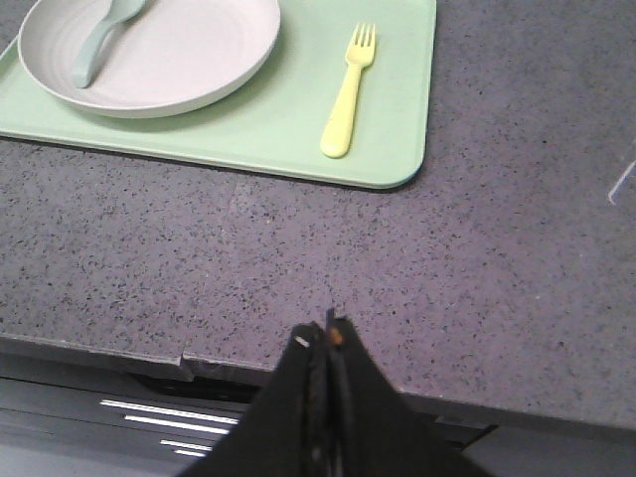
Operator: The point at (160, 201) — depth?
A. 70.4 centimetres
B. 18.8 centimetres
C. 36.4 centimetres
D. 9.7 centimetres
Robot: C. 36.4 centimetres
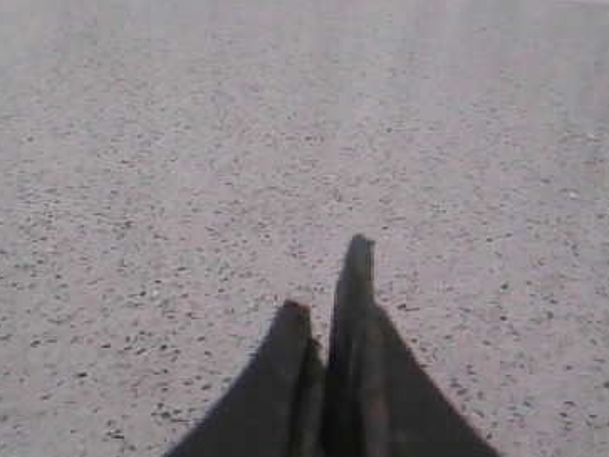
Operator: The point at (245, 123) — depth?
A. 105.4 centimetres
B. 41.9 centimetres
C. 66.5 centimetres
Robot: B. 41.9 centimetres
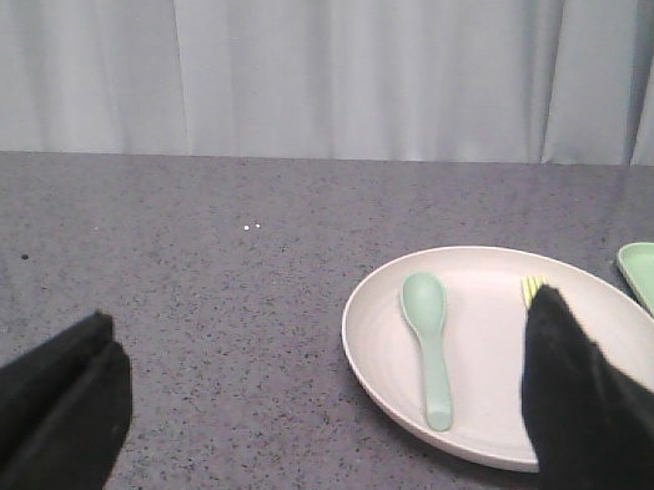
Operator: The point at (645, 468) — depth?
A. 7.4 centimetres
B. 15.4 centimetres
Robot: A. 7.4 centimetres
